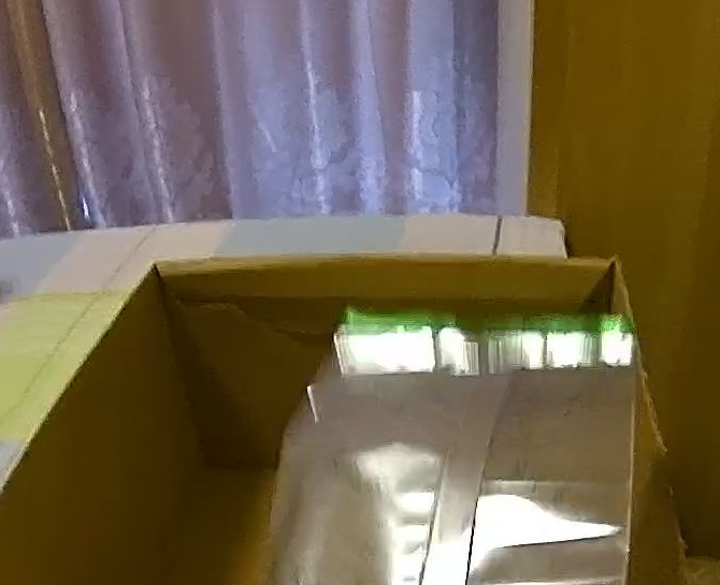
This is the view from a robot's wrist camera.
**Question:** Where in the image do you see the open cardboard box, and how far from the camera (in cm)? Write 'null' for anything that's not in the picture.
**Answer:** (105, 443), 31 centimetres

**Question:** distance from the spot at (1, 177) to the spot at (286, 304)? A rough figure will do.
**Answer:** 140 centimetres

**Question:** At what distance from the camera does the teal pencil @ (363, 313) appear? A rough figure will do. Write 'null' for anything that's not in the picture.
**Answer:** null

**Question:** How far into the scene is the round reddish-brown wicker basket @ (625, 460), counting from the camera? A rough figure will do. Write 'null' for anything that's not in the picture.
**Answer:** null

